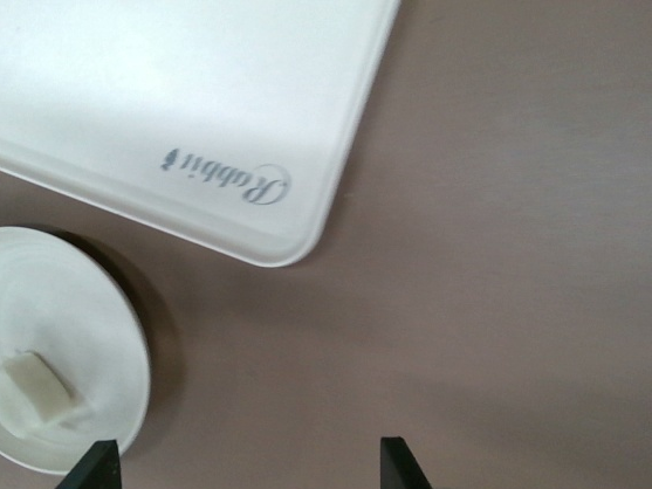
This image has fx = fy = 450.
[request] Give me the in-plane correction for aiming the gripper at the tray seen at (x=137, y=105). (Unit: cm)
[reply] left 8.3 cm, up 16.1 cm
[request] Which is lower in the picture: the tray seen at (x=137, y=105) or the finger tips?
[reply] the finger tips
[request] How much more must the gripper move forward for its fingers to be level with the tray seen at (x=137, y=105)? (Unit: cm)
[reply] approx. 15.7 cm
